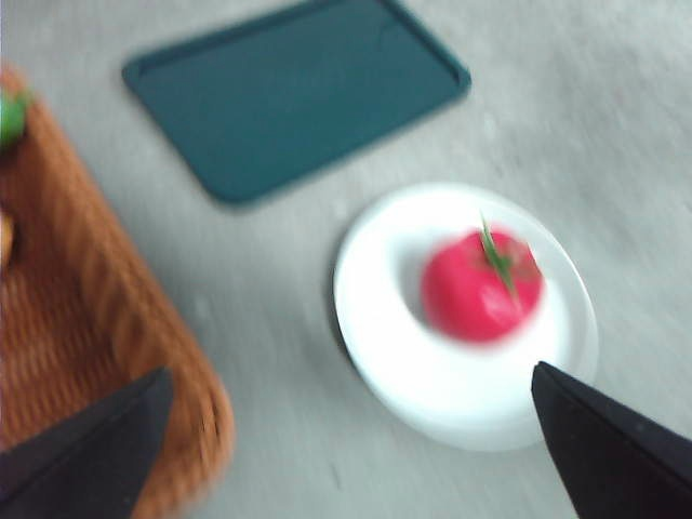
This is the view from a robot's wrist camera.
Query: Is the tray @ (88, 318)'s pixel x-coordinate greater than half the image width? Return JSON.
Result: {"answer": "no"}
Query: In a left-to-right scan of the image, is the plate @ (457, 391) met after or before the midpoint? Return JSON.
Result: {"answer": "after"}
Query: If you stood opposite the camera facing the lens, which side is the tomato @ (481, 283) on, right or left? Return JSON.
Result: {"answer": "left"}
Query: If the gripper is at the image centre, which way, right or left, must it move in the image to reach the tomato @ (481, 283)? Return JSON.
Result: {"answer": "right"}
